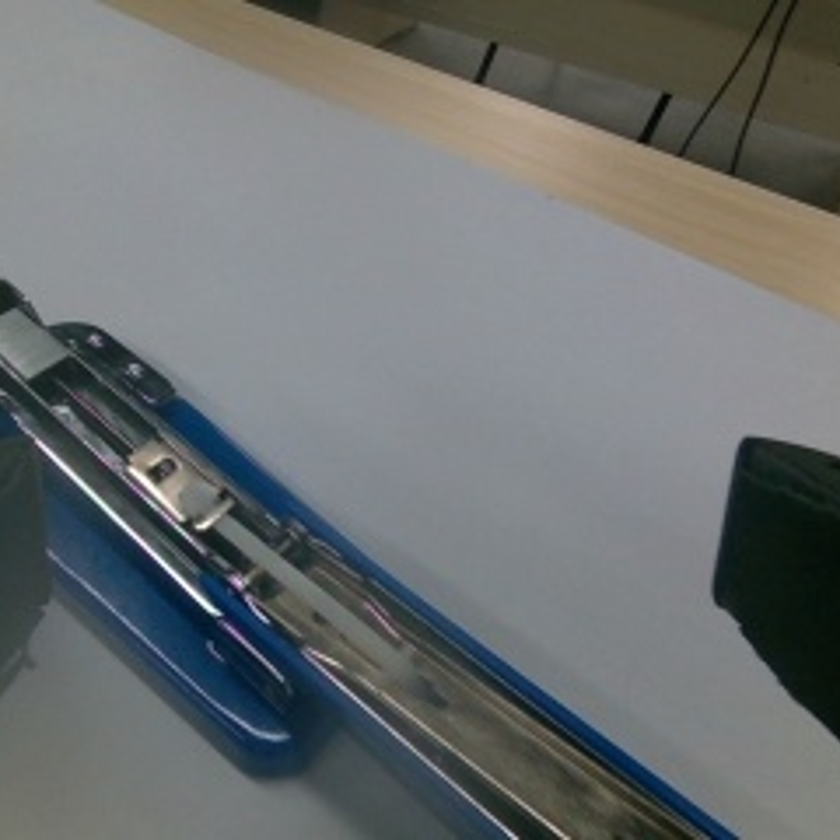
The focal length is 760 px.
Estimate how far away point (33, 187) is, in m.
0.292
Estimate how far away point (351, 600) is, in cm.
13.9
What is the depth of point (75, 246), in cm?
26.6
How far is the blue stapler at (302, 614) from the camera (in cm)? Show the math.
Real span: about 4.7 cm
Edge pixels: (206, 735), (356, 549)
Span in pixels = sqrt((356 - 206)^2 + (735 - 549)^2) = 239 px
Distance = focal length * real span / span in pixels = 760 * 4.7 / 239 = 14.9 cm
